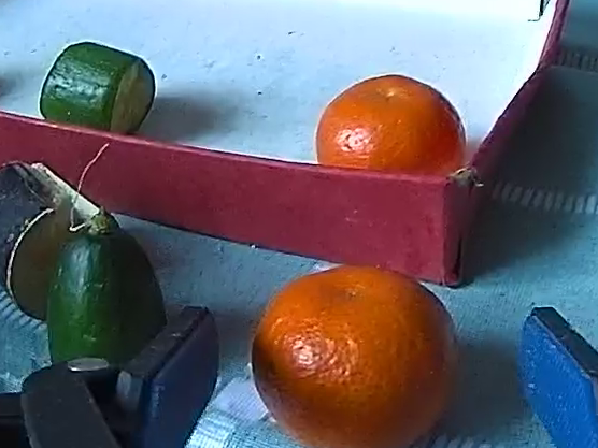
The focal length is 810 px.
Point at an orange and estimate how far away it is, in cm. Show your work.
Position in the image: (351, 345)
Endpoints: (252, 362), (452, 362)
Size in the image = 452 - 252 = 200 px
Physical size: about 4.0 cm
Distance = focal length * physical size / size in the image = 810 * 4.0 / 200 = 16.2 cm
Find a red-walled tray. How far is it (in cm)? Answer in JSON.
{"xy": [207, 0], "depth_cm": 38.9}
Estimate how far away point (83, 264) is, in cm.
17.5
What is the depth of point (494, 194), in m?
0.25
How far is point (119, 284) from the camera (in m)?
0.18
